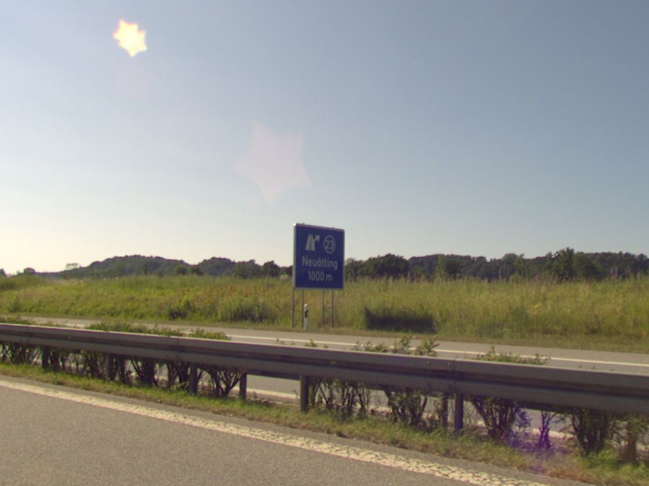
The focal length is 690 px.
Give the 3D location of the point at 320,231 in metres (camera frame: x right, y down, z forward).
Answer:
(-0.16, -0.43, 27.53)

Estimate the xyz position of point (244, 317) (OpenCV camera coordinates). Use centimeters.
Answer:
(-366, 335, 3140)

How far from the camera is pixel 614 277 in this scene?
26.7 m

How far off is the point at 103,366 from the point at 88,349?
1.09 m

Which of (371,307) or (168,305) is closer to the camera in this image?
(371,307)

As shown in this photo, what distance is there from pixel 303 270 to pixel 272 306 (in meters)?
5.23

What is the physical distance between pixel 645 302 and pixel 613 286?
2.53m

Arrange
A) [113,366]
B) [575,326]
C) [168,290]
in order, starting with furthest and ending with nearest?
1. [168,290]
2. [575,326]
3. [113,366]

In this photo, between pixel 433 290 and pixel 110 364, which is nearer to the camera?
pixel 110 364

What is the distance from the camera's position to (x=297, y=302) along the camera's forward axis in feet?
106

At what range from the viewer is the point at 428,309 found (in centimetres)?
2715

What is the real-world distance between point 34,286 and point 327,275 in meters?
35.5

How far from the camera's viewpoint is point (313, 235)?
90.5 feet

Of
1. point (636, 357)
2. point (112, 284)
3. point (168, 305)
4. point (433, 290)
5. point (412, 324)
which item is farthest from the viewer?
point (112, 284)

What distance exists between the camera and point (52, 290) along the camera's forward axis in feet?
177

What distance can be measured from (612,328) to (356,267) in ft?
34.3

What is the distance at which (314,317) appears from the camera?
29.1 metres

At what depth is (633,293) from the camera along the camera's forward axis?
2373cm

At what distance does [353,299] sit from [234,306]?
238 inches

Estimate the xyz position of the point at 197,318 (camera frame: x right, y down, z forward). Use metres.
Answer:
(-6.26, 3.64, 33.72)

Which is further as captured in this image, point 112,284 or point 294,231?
point 112,284

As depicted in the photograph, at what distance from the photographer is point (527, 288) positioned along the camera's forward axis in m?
30.7

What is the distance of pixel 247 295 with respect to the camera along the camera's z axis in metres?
37.4
